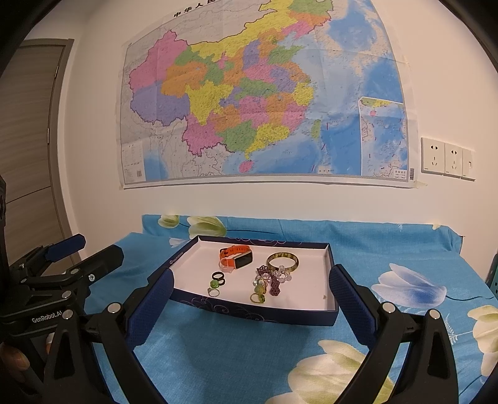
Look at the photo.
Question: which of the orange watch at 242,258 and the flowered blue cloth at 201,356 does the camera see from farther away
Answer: The orange watch

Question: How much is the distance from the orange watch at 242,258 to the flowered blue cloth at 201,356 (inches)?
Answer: Approximately 8.0 inches

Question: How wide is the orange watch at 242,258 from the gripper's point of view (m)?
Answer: Approximately 0.068 meters

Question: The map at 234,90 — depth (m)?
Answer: Approximately 0.397 meters

